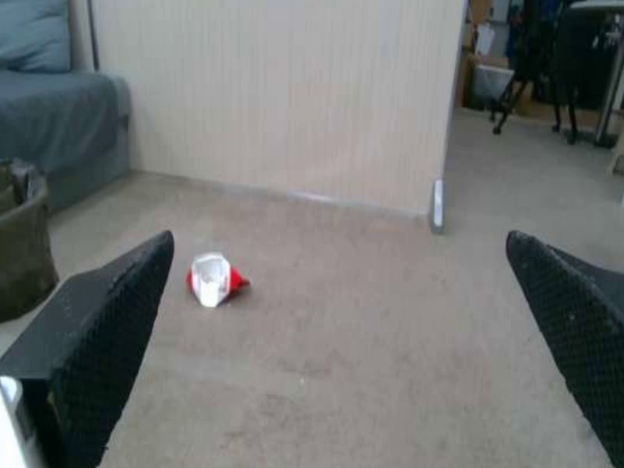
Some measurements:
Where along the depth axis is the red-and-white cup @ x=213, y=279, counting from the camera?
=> 33.3 inches
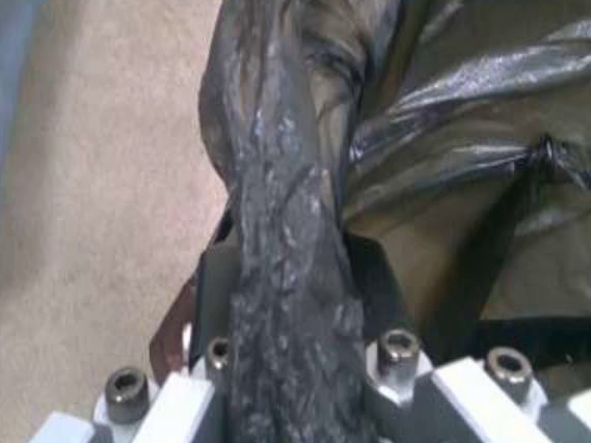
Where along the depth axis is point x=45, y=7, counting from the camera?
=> 25.0 inches
